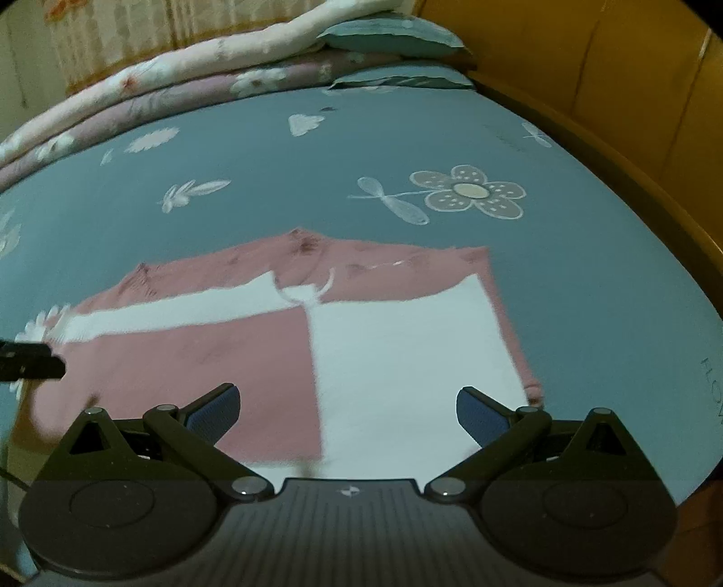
From where the picture was taken, the spot at (476,358) is about 23.4 centimetres away.
The camera is separated from the spot at (374,92) by 77.0 centimetres.
In camera coordinates, the spot at (286,75) has a depth of 81.1 centimetres.
Between the spot at (262,357) and the spot at (209,157), the one that comes first in depth is the spot at (262,357).
Of the spot at (232,280) and the spot at (325,158), the camera is farther from the spot at (325,158).
